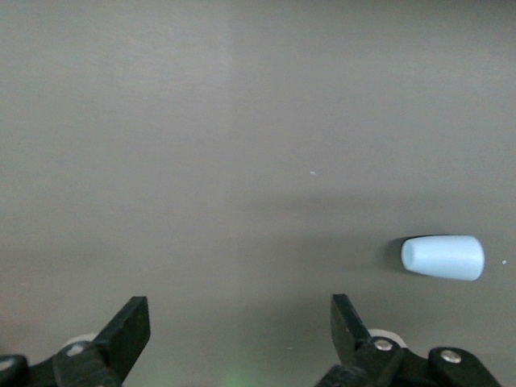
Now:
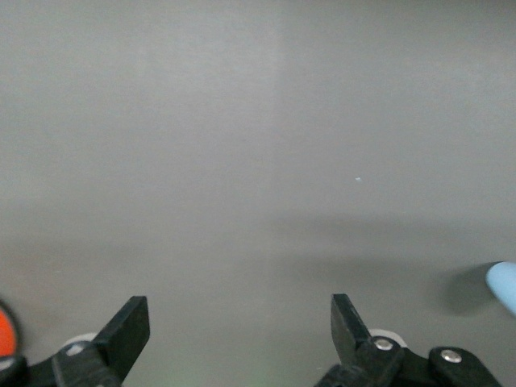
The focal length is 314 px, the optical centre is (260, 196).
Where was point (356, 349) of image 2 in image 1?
on the gripper
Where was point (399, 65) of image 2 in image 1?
[343, 65]
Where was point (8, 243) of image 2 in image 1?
out of view
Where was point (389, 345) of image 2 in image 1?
on the gripper
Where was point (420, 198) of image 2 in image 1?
[369, 187]
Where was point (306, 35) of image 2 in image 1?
[255, 38]
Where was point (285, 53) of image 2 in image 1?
[235, 57]
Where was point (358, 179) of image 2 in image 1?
[312, 173]
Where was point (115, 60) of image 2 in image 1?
[64, 68]
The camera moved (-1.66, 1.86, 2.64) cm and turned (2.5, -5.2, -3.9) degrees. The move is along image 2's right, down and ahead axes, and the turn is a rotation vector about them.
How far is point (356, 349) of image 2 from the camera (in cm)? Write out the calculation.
In image 1: it moves with the camera, so can't triangulate
Depth by eye: about 11.2 cm
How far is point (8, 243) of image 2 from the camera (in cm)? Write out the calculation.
In image 1: out of view, so can't triangulate
Depth by eye: about 54.6 cm
